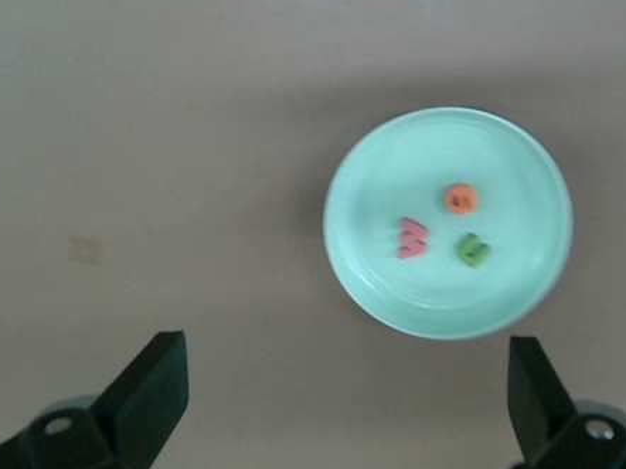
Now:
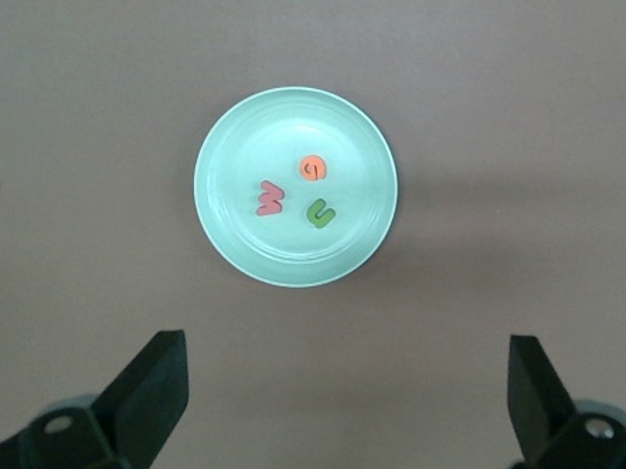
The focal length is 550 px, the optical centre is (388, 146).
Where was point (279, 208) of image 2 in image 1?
[424, 249]
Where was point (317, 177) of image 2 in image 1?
[467, 210]
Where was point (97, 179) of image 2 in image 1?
[207, 229]
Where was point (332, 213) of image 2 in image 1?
[486, 250]
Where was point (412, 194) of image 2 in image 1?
[581, 220]
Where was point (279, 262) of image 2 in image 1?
[429, 311]
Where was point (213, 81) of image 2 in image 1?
[332, 105]
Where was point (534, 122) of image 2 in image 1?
out of view
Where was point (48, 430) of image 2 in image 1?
on the gripper
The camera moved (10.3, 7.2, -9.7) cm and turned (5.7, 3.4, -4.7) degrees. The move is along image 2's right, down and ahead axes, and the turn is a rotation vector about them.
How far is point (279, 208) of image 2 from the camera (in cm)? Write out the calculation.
Match in image 1: (424, 249)
Lens distortion: small
Corrected for the turn = (424, 249) rotated by (-5.7, -3.4, 4.7) degrees = (381, 308)
Disparity in x = 381 - 279 = 102 px
Pixels from centre = 381 - 388 = -7 px
Depth = (focal length * move right - pixels from centre * move ahead) / disparity = (550 * 10.3 - (-7) * (-9.7)) / 102 = (5665 - 67.9) / 102 = 5597.1 / 102 = 54.9 cm
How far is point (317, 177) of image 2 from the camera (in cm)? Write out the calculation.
Match in image 1: (467, 210)
Lens distortion: small
Corrected for the turn = (467, 210) rotated by (-5.7, -3.4, 4.7) degrees = (427, 271)
Disparity in x = 427 - 317 = 110 px
Pixels from centre = 427 - 388 = 39 px
Depth = (focal length * move right - pixels from centre * move ahead) / disparity = (550 * 10.3 - 39 * (-9.7)) / 110 = (5665 - (-378.3)) / 110 = 6043.3 / 110 = 54.9 cm
